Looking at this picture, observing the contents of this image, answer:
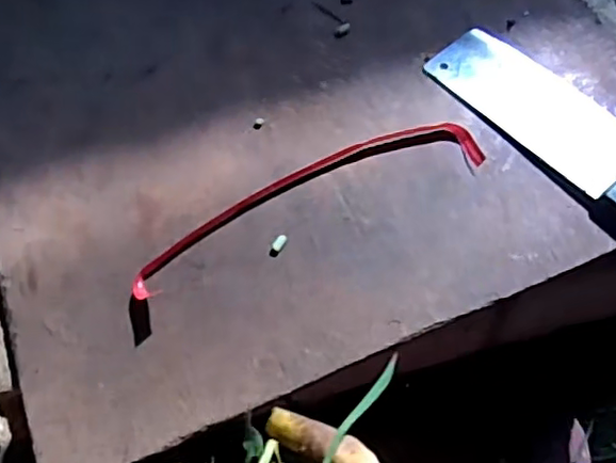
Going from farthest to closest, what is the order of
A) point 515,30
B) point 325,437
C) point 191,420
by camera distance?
point 515,30, point 191,420, point 325,437

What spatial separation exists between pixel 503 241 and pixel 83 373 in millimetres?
301

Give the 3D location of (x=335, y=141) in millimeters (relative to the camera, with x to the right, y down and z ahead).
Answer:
(21, -71, 517)

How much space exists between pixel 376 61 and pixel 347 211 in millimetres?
144

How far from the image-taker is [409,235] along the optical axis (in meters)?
0.48

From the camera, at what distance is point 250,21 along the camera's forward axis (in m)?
0.58

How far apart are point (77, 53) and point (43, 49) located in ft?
0.10

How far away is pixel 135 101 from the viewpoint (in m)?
0.55

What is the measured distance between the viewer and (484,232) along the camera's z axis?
1.563 feet

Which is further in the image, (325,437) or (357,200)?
(357,200)

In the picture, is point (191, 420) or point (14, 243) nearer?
point (191, 420)

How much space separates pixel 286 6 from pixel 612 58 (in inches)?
11.06

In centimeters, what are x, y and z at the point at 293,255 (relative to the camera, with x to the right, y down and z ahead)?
(-1.0, 1.7, 47.7)

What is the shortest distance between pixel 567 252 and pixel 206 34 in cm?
34.8

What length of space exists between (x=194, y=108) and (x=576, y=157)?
0.30 m

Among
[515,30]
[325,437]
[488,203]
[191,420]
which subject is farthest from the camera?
[515,30]

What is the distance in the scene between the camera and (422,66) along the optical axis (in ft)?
1.77

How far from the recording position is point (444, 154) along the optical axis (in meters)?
0.51

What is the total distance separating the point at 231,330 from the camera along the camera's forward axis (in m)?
0.46

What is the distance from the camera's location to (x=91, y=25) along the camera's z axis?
23.15 inches

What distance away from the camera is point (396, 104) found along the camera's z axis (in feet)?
1.73

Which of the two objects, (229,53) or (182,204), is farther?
(229,53)

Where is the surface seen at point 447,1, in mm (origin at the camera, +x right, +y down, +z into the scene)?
(123, -203, 571)
